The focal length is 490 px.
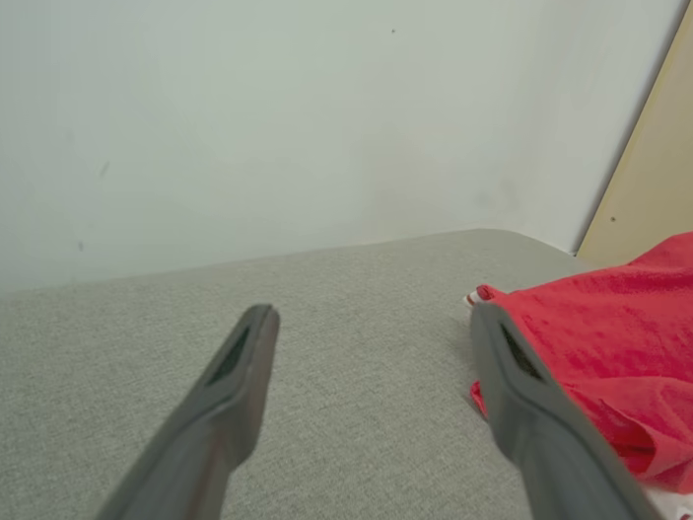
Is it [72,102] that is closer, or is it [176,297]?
[176,297]

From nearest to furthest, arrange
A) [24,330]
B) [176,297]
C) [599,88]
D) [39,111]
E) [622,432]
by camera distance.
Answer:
[622,432] < [24,330] < [176,297] < [39,111] < [599,88]

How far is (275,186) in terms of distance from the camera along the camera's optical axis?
0.678m

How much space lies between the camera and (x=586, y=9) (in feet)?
2.989

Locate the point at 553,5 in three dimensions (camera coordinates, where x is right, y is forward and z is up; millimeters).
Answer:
(375, 854, 462)

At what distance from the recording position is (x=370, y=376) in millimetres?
286

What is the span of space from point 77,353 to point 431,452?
19.1cm

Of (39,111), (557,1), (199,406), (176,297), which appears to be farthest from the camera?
(557,1)

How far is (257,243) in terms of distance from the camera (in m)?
0.706

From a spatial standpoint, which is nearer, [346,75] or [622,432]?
[622,432]

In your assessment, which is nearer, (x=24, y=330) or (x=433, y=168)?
(x=24, y=330)

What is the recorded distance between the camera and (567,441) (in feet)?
0.225

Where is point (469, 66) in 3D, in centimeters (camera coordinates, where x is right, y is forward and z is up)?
(20.5, 79.7, 32.2)

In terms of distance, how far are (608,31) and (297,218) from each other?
800 mm

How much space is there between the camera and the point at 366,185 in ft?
2.565

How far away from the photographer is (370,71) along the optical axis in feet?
2.245

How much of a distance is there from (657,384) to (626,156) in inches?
41.84

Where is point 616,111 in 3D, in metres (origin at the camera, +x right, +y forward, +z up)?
(0.664, 1.161, 0.366)

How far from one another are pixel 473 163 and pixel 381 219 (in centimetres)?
23.1

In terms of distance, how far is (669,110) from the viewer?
3.295 ft

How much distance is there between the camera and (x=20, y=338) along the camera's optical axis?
0.878 ft

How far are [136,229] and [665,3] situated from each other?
1.211m

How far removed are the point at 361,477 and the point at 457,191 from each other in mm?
780
